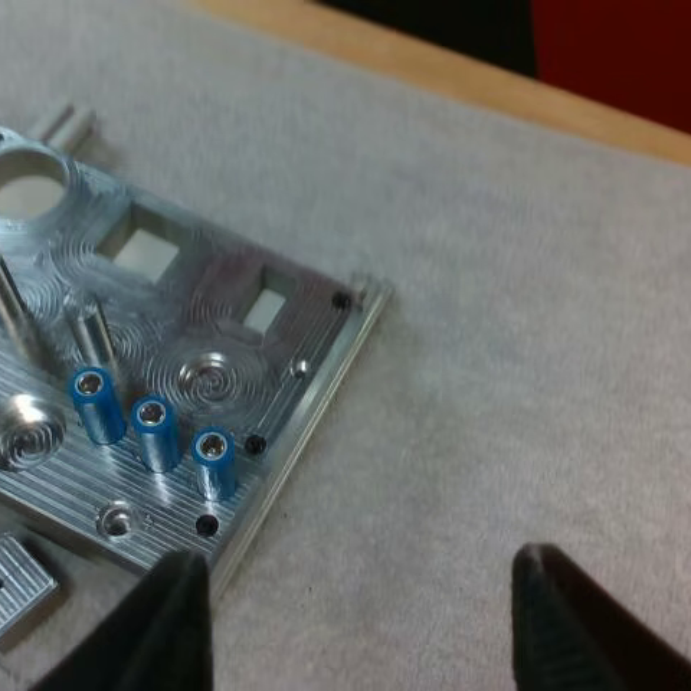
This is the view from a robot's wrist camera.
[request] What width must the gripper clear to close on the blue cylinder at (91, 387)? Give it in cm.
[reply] Looks like 1.8 cm.
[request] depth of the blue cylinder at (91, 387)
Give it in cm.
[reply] It's about 39.8 cm away.
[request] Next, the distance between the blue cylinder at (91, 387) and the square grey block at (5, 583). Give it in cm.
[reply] My estimate is 10.6 cm.
